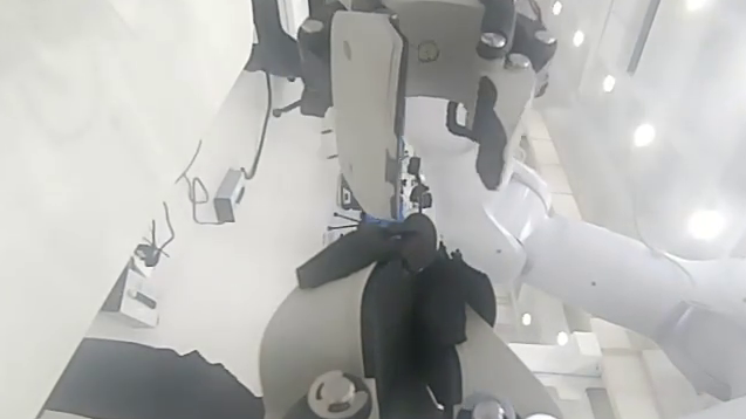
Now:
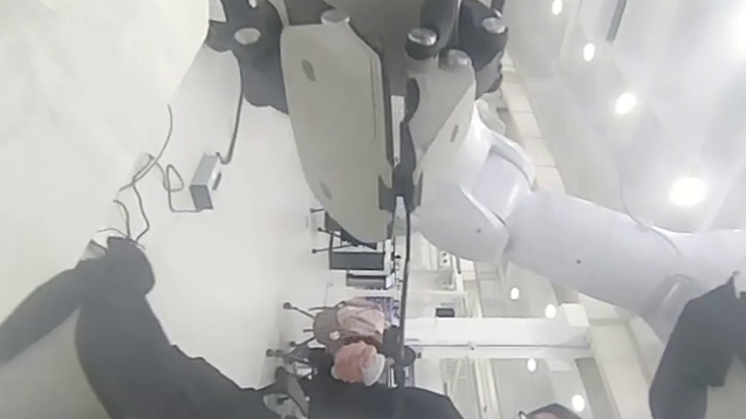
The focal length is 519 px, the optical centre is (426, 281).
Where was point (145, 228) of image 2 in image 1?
[170, 238]
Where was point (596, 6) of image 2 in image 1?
[617, 39]
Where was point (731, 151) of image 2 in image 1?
out of view
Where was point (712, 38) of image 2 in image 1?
[732, 73]
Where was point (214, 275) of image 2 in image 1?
[231, 286]
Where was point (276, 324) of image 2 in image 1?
hidden
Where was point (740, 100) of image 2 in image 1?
out of view
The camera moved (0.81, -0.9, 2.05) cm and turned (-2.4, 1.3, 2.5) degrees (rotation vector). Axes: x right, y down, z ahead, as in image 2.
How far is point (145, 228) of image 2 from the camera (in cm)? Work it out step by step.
Same point in image 1: (170, 238)
Lens distortion: small
Without the rotation = (170, 238) rotated by (2.4, -1.3, -2.5) degrees = (152, 227)
Parallax in x = 152 - 145 = 7 px, too small to triangulate
Estimated depth ≈ 189.2 cm
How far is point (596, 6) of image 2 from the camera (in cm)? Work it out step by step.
Same point in image 1: (617, 39)
Lens distortion: small
Without the rotation = (617, 39) rotated by (2.4, -1.3, -2.5) degrees = (596, 6)
Parallax in x = 596 - 596 = 0 px, too small to triangulate
Estimated depth ≈ 585.2 cm
